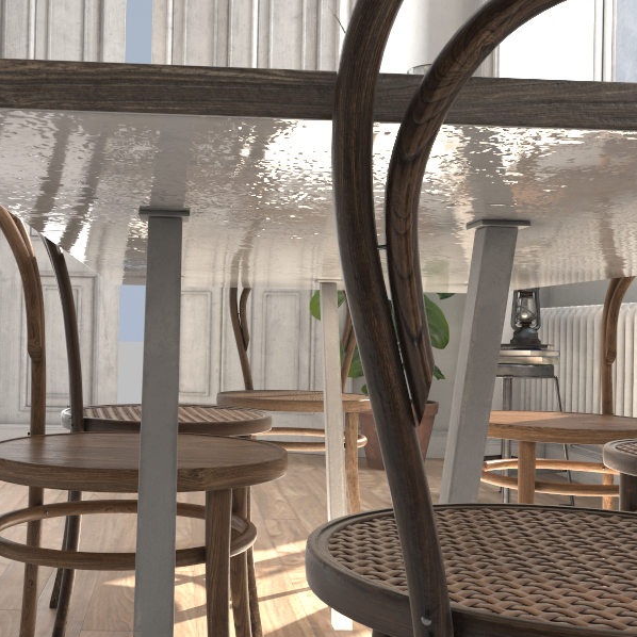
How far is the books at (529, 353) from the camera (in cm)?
354.1
